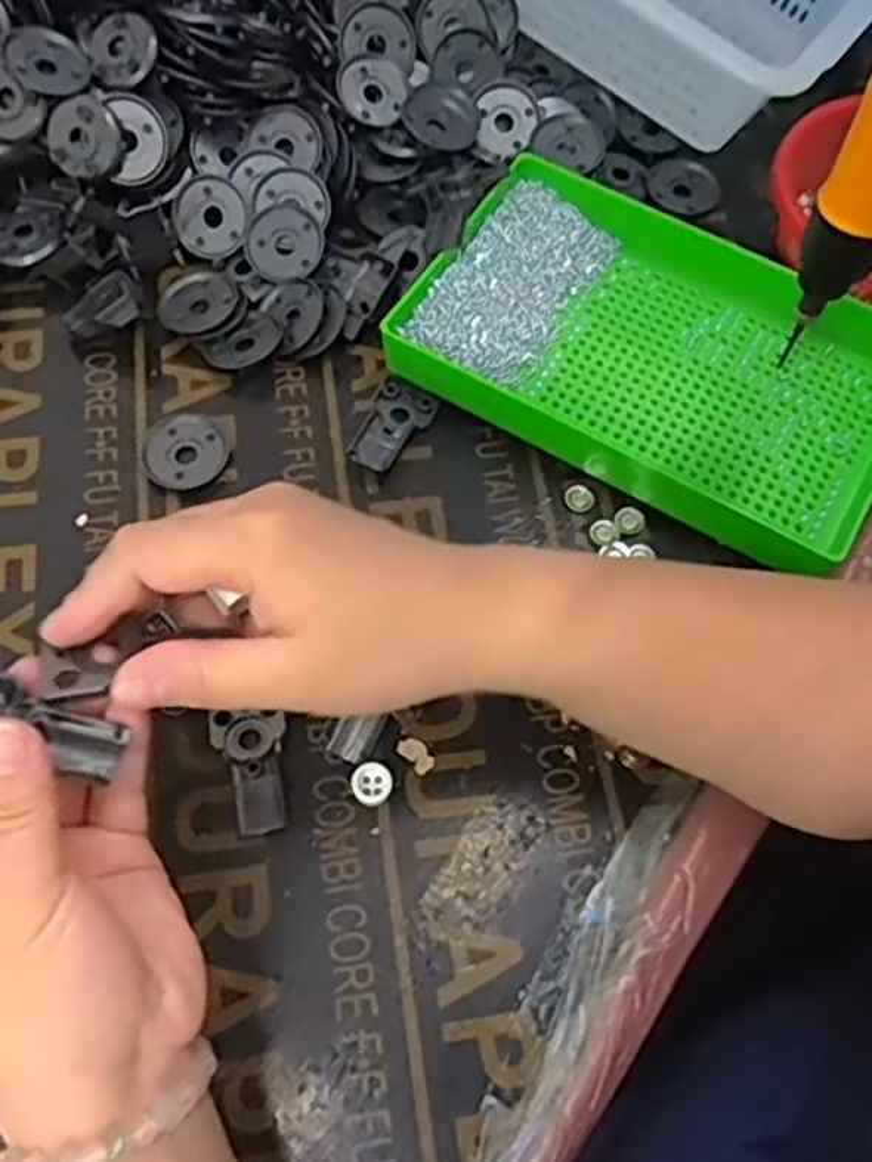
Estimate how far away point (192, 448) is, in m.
0.467
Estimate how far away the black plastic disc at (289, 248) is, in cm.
51.2
